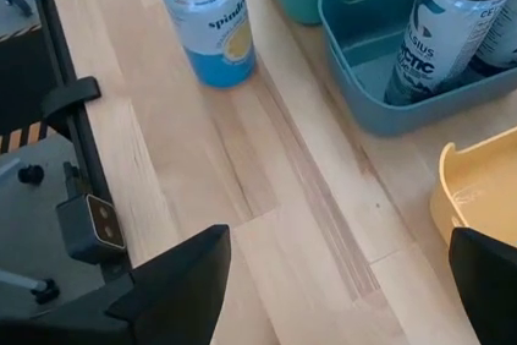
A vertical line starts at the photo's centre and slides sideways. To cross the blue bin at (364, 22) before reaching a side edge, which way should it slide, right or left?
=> Right.
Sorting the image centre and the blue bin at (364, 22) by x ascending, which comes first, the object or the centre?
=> The centre.
